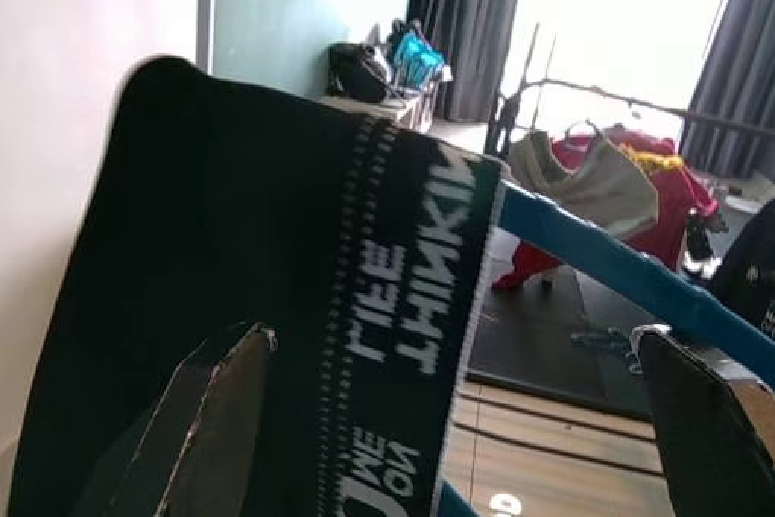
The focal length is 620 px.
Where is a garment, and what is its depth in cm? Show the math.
Location: (607, 193)
Endpoints: (521, 140), (658, 213)
Size in the image = sqrt((658 - 521)^2 + (213 - 140)^2) = 155 px
Actual size ≈ 27.0 cm
Distance from the camera = focal length * actual size / size in the image = 620 * 27.0 / 155 = 108.0 cm
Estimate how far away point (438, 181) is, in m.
0.125
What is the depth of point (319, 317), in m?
0.131
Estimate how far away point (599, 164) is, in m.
1.049
